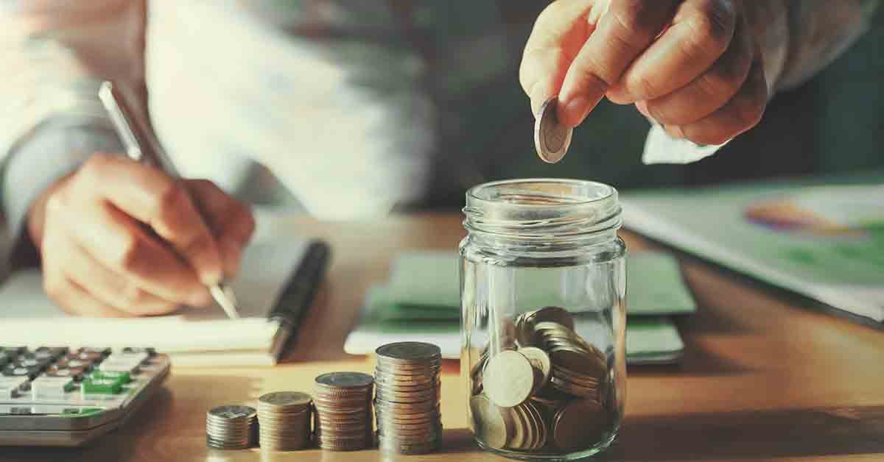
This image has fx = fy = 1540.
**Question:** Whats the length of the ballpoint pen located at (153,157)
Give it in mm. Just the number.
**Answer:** 132

